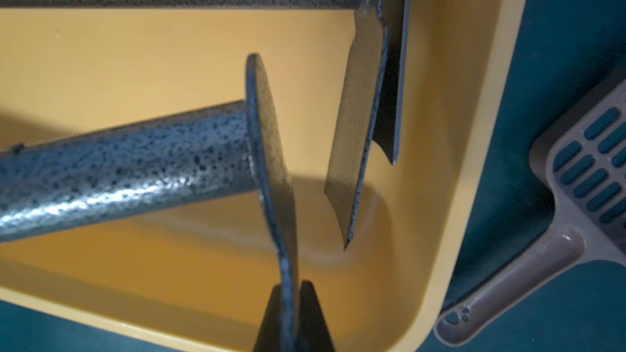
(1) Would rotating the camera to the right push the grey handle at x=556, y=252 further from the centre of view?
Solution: No
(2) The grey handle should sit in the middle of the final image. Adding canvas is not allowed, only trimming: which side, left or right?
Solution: Left
